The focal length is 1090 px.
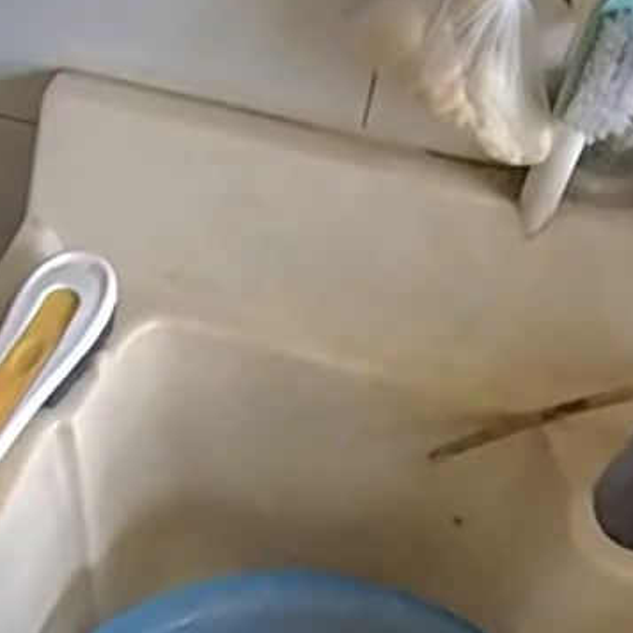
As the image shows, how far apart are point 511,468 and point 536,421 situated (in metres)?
0.032

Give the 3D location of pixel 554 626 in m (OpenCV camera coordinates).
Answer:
(0.127, 0.167, 0.623)

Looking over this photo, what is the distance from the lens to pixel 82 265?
598 mm

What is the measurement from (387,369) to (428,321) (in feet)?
0.119

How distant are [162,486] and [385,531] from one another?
144mm

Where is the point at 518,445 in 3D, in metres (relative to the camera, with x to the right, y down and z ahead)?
(0.111, 0.071, 0.626)

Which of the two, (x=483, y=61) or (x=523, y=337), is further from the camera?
(x=523, y=337)

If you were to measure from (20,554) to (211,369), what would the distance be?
159 millimetres

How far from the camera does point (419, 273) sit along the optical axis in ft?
2.047

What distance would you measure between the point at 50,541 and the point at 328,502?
0.184 m

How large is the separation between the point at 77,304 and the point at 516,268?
0.243m

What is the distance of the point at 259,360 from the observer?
2.125 feet

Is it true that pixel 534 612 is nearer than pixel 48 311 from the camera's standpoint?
No

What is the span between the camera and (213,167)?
24.98 inches

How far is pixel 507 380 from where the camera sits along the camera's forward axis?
626 millimetres

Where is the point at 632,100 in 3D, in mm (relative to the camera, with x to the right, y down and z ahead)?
(143, -99, 507)

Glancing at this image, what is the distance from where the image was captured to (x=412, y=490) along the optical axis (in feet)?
2.226

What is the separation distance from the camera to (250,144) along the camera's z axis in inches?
24.77

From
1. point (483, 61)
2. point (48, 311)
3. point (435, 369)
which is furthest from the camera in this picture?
point (435, 369)

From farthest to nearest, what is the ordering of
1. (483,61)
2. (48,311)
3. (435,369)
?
(435,369)
(48,311)
(483,61)

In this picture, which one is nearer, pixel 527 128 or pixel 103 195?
pixel 527 128

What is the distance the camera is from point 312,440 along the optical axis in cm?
67.6

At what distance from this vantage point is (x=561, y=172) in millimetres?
578
